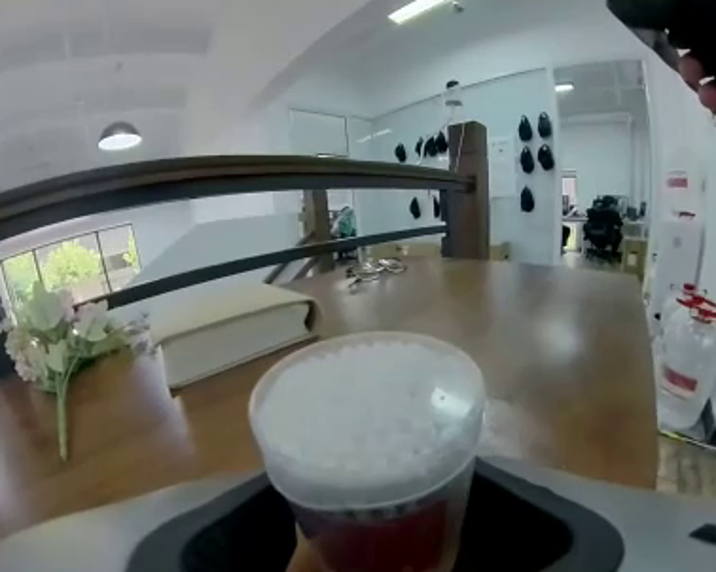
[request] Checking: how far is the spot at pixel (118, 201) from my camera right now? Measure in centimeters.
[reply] 43.8 centimeters.
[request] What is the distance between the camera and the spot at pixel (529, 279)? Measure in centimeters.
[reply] 44.4 centimeters.
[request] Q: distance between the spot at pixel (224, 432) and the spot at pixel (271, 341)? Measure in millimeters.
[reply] 117 millimeters.
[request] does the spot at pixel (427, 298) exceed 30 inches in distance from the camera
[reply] Nope.
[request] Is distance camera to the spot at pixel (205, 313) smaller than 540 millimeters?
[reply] Yep.
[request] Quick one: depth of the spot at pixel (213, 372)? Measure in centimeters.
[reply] 23.7 centimeters.
